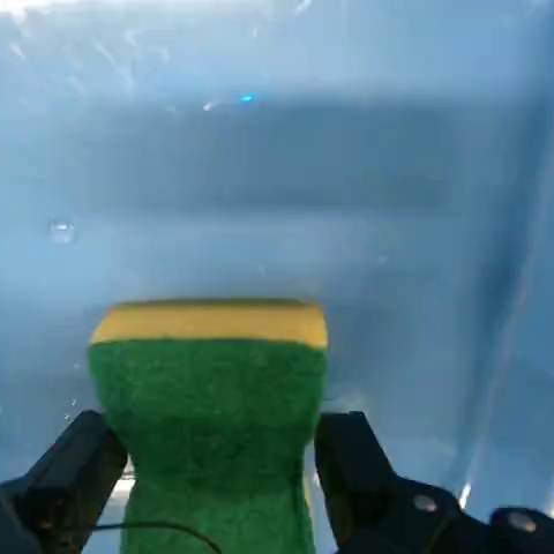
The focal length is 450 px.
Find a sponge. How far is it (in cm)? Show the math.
Position in the image: (209, 387)
Opposite edges: (112, 427), (314, 427)
Size in the image = 314 - 112 = 202 px
Actual size: about 5.7 cm
Distance from the camera = focal length * actual size / size in the image = 450 * 5.7 / 202 = 12.7 cm
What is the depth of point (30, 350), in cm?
15.5
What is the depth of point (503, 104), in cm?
11.9
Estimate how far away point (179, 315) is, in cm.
12.9
